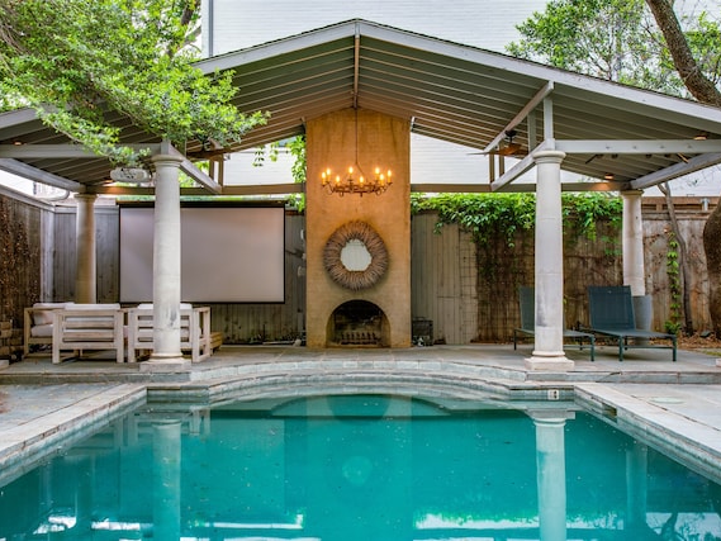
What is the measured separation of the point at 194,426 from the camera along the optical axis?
16.9 ft

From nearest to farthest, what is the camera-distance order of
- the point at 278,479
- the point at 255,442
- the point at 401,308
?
the point at 278,479, the point at 255,442, the point at 401,308

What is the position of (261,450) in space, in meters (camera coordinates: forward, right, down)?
(4.46, -0.73, 1.33)

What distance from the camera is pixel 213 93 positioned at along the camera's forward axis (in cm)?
603

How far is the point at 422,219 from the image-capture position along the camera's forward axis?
10.3 meters

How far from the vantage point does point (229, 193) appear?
32.5ft

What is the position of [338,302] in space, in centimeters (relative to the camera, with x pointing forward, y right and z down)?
(926, -33, 49)

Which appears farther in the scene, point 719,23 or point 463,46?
point 719,23

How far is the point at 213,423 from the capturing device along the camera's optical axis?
17.2 ft

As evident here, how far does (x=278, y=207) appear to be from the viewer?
9833mm

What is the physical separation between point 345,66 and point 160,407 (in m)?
4.71

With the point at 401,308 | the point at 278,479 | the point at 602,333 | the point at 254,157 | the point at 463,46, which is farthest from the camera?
the point at 254,157

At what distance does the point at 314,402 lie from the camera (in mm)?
6197

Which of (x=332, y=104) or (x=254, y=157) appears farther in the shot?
(x=254, y=157)

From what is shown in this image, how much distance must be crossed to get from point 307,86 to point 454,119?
236 cm

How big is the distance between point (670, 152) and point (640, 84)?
498 cm

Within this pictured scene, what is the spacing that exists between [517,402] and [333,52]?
450 cm

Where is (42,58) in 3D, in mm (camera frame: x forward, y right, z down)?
(5306, -2788, -1855)

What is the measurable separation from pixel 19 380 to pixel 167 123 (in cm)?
324

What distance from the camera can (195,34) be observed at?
46.4 feet

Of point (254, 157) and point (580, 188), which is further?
point (254, 157)

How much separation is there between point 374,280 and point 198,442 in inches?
193

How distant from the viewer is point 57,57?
17.0ft
